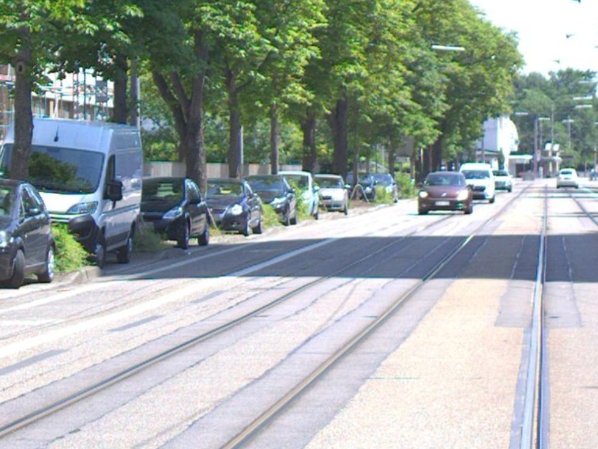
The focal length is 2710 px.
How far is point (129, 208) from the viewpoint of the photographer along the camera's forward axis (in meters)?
45.1

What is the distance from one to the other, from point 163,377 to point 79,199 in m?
24.4

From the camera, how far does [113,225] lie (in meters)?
44.2

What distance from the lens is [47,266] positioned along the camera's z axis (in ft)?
125

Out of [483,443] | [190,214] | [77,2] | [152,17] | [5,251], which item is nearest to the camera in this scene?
[483,443]

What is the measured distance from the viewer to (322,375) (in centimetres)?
2042

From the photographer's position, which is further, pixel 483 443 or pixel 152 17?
pixel 152 17

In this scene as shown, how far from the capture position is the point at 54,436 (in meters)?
15.6

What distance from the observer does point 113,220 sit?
44.3m

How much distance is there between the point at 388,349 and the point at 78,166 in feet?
77.2

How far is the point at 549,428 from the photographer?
1631 cm

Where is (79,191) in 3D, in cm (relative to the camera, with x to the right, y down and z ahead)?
(-360, -54, 4437)

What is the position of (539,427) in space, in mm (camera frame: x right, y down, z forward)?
(1427, 1198, 16300)

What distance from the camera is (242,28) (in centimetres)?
5894

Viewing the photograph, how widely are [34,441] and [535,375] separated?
5.97 metres

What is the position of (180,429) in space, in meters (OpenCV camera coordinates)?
(-0.71, 1.21, 16.15)

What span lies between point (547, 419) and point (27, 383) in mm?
4491

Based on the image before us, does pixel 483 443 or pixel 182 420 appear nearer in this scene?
pixel 483 443

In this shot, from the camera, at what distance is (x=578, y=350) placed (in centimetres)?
2315

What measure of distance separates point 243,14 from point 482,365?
3833 cm

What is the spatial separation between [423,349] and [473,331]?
102 inches

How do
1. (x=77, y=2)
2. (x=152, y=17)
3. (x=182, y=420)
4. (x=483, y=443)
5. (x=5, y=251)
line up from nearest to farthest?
(x=483, y=443) < (x=182, y=420) < (x=5, y=251) < (x=77, y=2) < (x=152, y=17)

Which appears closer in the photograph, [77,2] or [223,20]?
[77,2]
